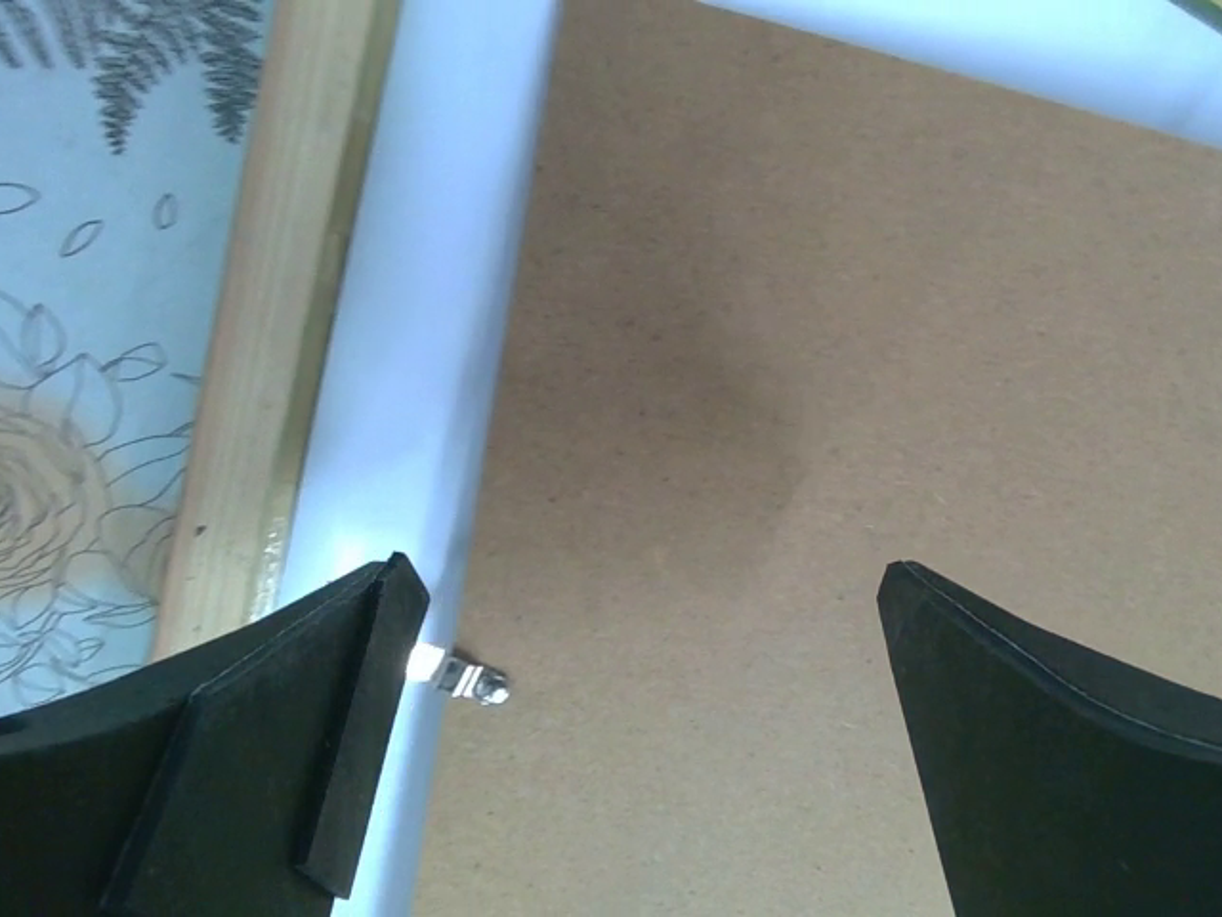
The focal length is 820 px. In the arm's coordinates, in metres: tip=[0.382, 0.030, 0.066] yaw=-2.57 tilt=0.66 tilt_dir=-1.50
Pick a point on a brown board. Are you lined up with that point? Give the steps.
Brown board: pixel (921, 325)
Going straight down, the gripper lands at: (594, 509)
Offset right in the picture ≈ 0.079 m
Offset up in the picture ≈ 0.037 m
Picture right, in the arm's axes = (cos(yaw), sin(yaw)) = (cos(-2.57), sin(-2.57)) = (-0.841, -0.541)
Picture up, in the arm's axes = (-sin(yaw), cos(yaw)) = (0.541, -0.841)
Move = offset right · picture right + offset up · picture up = 0.079 · (-0.841, -0.541) + 0.037 · (0.541, -0.841) = (-0.046, -0.074) m
Goal = tip + move = (0.382, 0.030) + (-0.046, -0.074) = (0.336, -0.044) m
Distance to move = √((-0.046)² + (-0.074)²) = 0.087 m
Lined up (within 0.02 m)? 0.087 ≥ 0.02, so no
